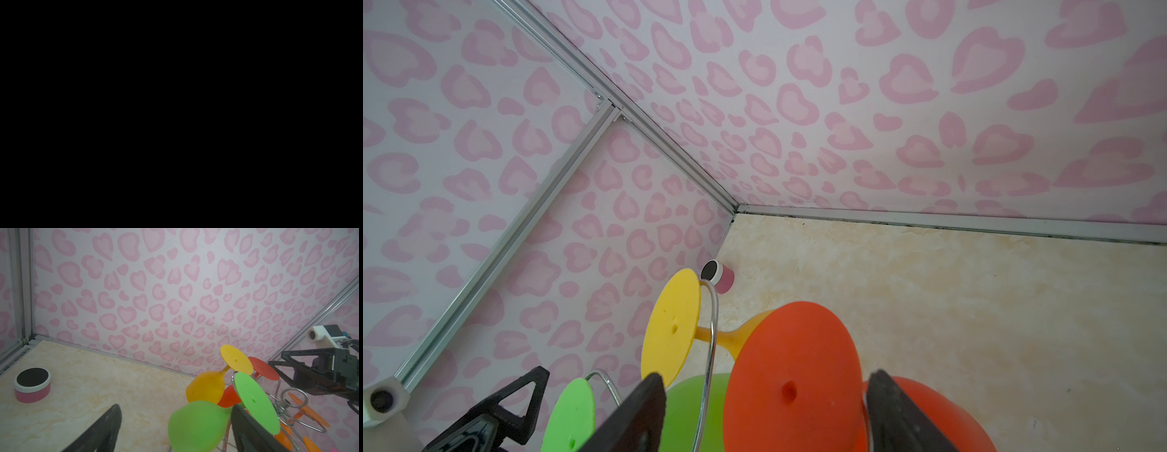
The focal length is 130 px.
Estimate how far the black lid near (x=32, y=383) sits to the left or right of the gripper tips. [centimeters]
33.6 left
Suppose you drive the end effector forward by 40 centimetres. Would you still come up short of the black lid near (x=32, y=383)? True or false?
False.
